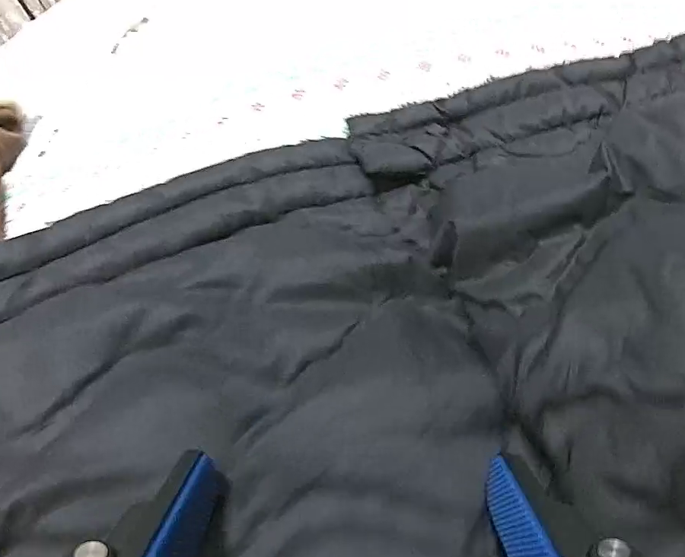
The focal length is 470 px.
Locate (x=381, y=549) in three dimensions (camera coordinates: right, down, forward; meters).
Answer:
(0.010, 0.067, 0.103)

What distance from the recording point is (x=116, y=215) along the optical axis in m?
0.173

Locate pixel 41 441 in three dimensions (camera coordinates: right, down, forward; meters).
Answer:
(-0.091, 0.045, 0.114)

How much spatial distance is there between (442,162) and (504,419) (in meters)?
0.101

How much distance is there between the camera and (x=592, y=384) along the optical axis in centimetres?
11.3

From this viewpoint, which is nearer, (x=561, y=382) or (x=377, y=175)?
(x=561, y=382)

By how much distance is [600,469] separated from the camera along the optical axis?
0.347ft

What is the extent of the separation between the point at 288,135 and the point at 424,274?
0.449 ft

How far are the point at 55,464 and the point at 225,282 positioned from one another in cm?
7.7

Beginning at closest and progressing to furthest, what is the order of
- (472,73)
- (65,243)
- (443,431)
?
1. (443,431)
2. (65,243)
3. (472,73)

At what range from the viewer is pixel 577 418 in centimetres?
11.3

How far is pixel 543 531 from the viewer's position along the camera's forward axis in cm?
8.1

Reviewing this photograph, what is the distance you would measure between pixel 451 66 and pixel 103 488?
27.2cm

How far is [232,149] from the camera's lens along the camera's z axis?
0.257 m

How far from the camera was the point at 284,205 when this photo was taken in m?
0.171

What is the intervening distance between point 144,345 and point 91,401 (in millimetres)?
24

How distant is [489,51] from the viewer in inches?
10.49

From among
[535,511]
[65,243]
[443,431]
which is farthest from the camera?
[65,243]

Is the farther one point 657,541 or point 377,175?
point 377,175

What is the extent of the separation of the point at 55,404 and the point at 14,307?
0.188 ft

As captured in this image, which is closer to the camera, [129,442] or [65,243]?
[129,442]

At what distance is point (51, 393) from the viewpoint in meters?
0.124

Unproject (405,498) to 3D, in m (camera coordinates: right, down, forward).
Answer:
(0.016, 0.056, 0.112)
